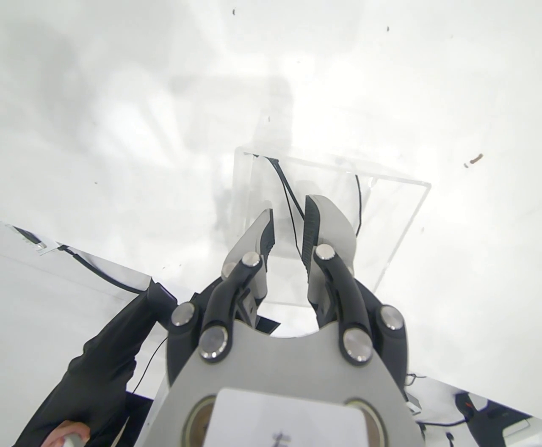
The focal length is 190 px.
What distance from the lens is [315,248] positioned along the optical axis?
0.274ft

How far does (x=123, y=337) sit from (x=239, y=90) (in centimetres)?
85.5

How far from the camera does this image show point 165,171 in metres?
0.126

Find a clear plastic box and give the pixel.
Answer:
(402, 219)

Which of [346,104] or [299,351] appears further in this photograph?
[346,104]

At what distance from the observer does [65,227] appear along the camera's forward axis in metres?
0.141

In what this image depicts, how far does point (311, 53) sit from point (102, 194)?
163 mm

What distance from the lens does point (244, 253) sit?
0.087 metres

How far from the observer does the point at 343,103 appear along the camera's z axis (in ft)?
0.367

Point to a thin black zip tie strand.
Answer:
(290,211)

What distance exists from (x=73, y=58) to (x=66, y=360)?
2.137 m

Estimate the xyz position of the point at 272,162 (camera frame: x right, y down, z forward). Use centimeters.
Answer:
(-0.9, -3.1, 12.5)

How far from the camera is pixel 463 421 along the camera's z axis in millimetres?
1791

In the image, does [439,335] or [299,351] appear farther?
[439,335]

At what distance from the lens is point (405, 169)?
0.129 meters

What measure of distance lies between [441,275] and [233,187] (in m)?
0.197

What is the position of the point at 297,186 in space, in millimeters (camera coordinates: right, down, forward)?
(7, -15, 133)

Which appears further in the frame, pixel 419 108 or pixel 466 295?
pixel 466 295

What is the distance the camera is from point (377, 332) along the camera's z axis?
63 millimetres
